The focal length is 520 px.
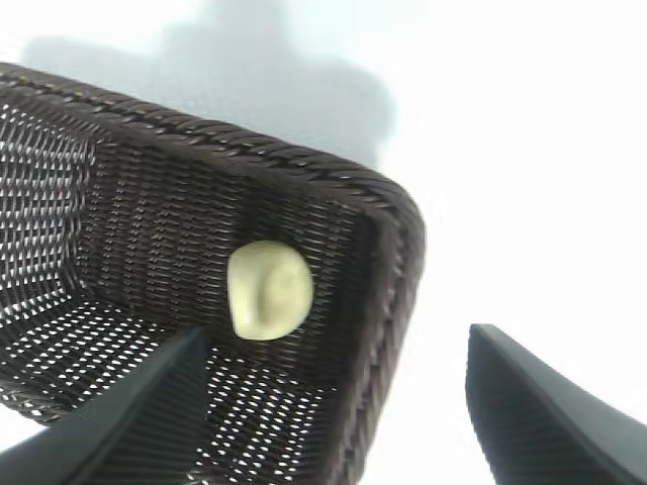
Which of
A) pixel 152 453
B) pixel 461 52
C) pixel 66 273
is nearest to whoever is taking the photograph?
pixel 152 453

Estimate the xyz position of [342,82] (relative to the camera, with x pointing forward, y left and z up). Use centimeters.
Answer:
(28.2, -0.7, 8.2)

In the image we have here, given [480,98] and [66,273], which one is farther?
[66,273]

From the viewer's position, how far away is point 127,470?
3.24 inches

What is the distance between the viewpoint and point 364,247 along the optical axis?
0.976ft

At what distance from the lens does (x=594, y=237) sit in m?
0.266

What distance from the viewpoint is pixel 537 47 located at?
25.7cm

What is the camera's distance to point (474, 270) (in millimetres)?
283

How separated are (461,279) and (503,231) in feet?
0.112

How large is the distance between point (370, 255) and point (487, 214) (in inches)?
2.64

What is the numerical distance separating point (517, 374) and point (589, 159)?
0.201 m

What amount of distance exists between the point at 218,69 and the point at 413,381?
0.210 meters

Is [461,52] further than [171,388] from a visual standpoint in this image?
Yes

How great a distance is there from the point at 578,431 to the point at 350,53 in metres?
0.239

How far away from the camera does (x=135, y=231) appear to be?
328mm

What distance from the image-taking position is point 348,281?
0.994 feet

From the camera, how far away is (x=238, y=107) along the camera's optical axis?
0.297 meters

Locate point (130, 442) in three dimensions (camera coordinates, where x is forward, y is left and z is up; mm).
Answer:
(83, 31, -33)

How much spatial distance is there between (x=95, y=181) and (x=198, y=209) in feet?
0.233

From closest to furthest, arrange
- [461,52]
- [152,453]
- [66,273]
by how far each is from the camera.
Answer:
[152,453], [461,52], [66,273]

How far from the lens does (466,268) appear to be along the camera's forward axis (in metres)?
0.284

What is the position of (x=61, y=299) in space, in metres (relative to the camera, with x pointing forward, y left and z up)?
(0.328, 0.167, -0.040)

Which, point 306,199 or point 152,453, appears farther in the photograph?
point 306,199
